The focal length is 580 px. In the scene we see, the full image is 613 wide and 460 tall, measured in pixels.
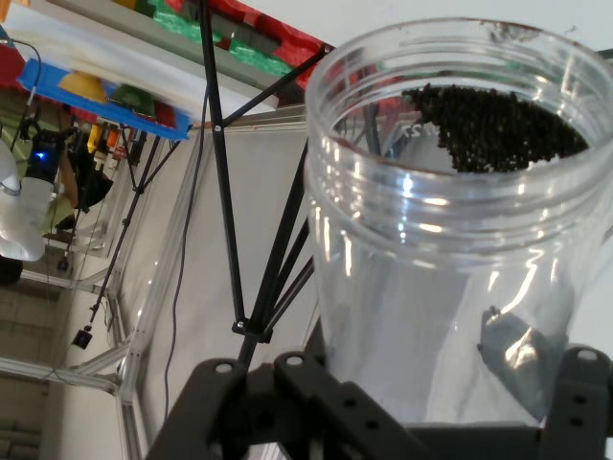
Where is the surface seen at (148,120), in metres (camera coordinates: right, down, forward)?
(-0.508, -0.360, 1.887)

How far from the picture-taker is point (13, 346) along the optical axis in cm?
468.1

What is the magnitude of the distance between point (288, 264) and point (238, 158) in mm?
1347

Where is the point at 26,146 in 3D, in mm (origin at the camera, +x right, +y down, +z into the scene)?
(-714, -218, 1497)

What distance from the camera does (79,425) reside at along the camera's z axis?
11.236 feet

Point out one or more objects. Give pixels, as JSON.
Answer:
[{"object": "jar", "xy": [451, 241]}]

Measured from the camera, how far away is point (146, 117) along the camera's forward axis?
187.9cm

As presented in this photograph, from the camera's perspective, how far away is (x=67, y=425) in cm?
379.3

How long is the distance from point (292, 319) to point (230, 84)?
0.514 m

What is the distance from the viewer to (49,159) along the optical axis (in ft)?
4.853

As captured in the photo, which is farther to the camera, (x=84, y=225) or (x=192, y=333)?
(x=84, y=225)

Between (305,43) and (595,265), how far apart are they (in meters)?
0.519

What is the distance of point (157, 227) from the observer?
11.013 ft

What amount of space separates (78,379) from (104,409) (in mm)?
207

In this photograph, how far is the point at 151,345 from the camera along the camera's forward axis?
2.838 metres

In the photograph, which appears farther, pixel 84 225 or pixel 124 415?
pixel 84 225

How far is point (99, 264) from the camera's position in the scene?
4958mm

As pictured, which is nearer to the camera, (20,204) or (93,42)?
(93,42)
